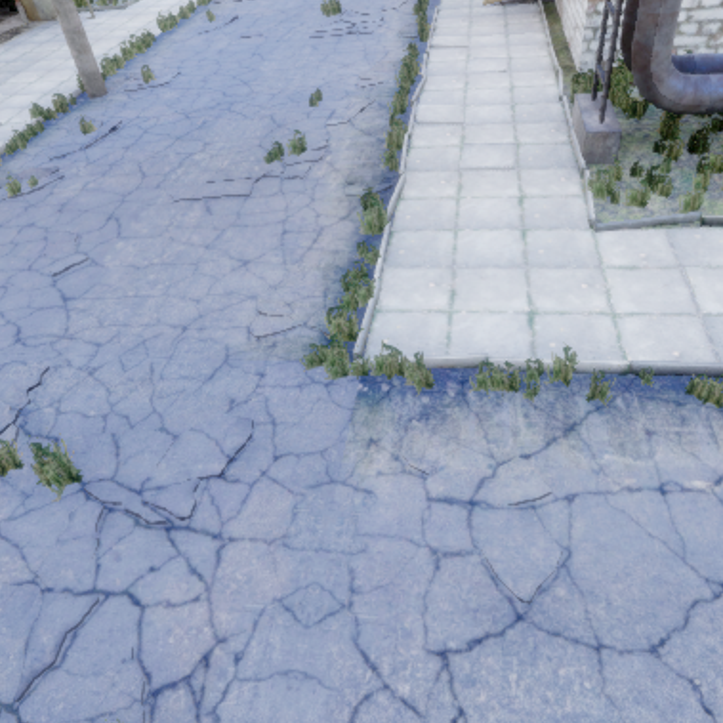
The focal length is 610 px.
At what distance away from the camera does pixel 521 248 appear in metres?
8.70

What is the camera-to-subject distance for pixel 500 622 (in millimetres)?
4905

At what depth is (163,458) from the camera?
6.55m

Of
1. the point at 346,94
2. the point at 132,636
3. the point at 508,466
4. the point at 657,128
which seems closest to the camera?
the point at 132,636

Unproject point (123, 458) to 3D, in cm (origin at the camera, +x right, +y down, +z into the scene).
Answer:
(-252, 102, 657)

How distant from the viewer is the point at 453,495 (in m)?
5.82

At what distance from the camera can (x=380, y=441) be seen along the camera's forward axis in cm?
639

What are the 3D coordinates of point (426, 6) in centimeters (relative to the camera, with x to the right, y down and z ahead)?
(203, -1099, 1858)

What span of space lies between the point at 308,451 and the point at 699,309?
5035 millimetres

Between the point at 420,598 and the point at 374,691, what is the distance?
80 centimetres

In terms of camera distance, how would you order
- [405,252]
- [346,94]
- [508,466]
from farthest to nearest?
1. [346,94]
2. [405,252]
3. [508,466]

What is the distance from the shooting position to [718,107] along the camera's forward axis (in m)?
9.47

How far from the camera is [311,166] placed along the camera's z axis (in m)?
11.4

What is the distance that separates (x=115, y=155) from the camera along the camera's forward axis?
41.7 ft

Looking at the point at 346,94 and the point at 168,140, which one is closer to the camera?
the point at 168,140

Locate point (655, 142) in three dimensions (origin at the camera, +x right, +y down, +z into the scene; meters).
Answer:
(5.06, -3.77, 10.26)

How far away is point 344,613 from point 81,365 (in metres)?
4.81

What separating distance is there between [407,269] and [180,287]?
3290 millimetres

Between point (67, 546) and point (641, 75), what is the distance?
10110 millimetres

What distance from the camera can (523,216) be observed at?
9342 mm

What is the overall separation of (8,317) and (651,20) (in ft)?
33.7

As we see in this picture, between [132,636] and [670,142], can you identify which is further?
[670,142]
